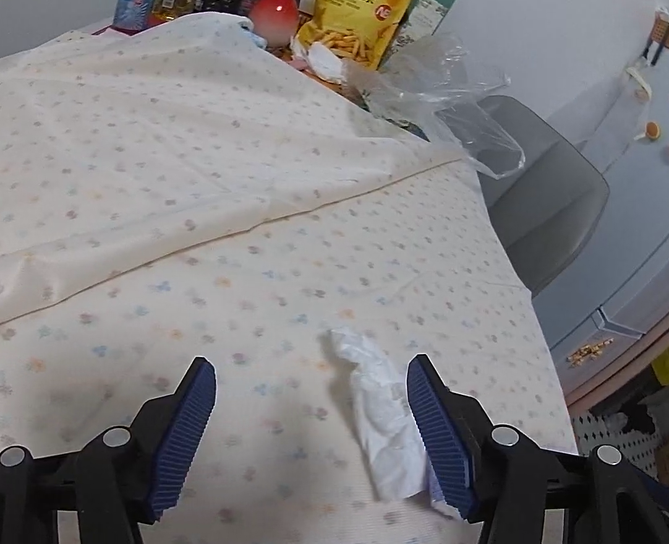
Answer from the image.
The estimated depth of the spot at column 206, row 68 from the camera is 39.5 cm.
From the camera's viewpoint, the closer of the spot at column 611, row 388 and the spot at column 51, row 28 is the spot at column 51, row 28.
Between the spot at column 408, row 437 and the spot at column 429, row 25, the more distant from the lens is the spot at column 429, row 25.
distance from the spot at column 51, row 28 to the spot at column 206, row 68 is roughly 82.4 cm
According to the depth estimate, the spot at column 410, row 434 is 19.7 cm from the camera.
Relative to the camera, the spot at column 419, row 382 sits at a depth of 10.6 cm.
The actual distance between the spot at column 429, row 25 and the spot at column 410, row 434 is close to 95.1 cm.
